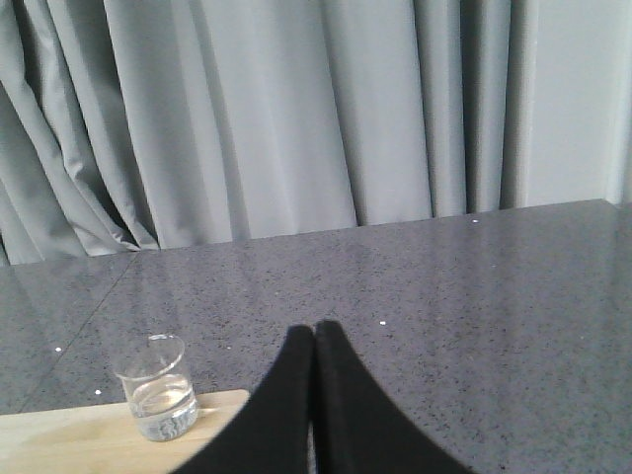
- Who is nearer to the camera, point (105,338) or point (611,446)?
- Point (611,446).
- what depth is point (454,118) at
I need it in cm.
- 65.3 cm.
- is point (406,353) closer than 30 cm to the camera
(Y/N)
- N.
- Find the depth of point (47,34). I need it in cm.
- 58.9 cm.
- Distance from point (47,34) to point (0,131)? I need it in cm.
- 15.0 cm.
